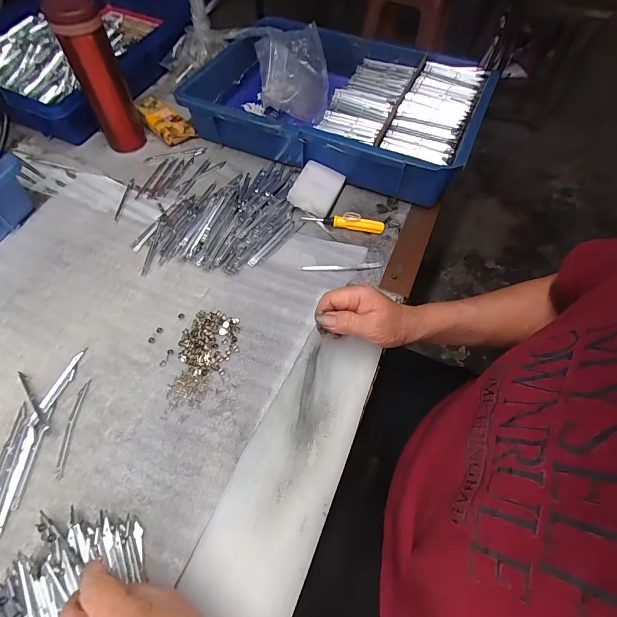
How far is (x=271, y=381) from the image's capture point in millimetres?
374

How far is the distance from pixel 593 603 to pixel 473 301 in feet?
0.85

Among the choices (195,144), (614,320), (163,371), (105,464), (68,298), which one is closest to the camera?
(614,320)

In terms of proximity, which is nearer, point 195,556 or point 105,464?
point 195,556

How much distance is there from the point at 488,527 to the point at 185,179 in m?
0.54

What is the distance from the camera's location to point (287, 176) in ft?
1.75

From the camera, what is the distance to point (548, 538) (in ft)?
0.61

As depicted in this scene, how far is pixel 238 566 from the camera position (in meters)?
0.29

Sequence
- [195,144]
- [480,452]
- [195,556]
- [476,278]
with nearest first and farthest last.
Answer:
1. [480,452]
2. [195,556]
3. [195,144]
4. [476,278]

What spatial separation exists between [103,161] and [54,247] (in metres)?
0.17

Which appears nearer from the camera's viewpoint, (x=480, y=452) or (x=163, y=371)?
(x=480, y=452)

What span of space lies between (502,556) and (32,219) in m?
0.62

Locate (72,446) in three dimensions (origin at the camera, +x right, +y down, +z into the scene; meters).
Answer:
(-0.229, 0.134, 0.344)

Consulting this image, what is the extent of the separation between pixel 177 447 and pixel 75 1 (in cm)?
51.3

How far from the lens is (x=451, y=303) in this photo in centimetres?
37.0

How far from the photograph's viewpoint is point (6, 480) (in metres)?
0.32

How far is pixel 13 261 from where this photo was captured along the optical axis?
0.45 meters

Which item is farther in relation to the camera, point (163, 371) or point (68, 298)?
point (68, 298)

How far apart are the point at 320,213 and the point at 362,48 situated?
318 millimetres

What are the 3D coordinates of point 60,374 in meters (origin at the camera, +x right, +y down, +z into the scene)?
(-0.264, 0.070, 0.377)

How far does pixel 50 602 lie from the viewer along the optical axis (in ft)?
0.90

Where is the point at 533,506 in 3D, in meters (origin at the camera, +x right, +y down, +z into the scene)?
(0.127, 0.112, 0.201)

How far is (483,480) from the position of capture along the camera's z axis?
244mm
